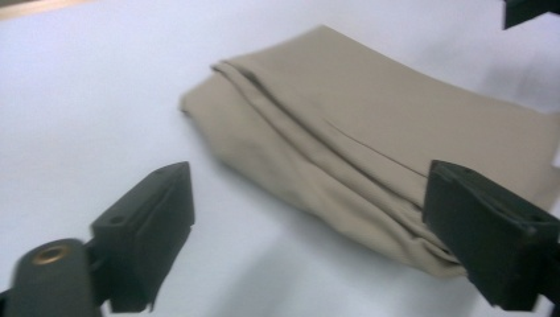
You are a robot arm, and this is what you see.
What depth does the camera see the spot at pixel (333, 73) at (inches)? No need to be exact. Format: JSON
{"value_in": 10}

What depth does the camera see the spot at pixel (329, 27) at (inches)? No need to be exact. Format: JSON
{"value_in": 13}

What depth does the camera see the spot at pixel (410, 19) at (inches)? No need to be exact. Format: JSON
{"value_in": 14}

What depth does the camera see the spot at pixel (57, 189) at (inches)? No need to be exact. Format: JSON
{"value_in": 7}

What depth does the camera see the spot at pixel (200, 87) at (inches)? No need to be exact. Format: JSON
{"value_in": 9}

